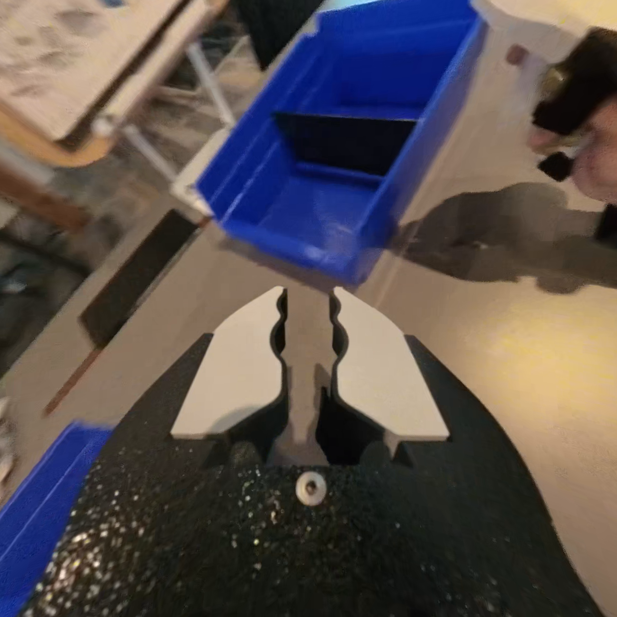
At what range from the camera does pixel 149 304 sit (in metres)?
0.405

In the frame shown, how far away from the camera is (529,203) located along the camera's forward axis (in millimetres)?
255

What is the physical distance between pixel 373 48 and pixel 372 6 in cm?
3.7

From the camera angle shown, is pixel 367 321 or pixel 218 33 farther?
pixel 218 33

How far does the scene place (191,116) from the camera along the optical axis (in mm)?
2059

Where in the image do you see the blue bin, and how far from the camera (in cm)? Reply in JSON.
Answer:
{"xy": [320, 160], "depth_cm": 35.5}

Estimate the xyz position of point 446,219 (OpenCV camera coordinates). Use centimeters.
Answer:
(15.0, -9.7, 28.1)

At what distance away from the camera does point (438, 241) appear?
0.903 feet

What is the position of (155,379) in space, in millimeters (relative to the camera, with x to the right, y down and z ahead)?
(-206, 95, 347)

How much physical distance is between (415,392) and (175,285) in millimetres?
407

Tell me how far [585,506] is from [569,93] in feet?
0.833

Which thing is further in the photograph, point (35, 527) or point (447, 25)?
point (447, 25)

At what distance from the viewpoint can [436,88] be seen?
12.94 inches

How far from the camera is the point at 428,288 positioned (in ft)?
0.861

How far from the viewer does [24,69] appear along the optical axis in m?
0.245

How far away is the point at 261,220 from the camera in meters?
0.380

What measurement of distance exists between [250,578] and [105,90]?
42.9 centimetres
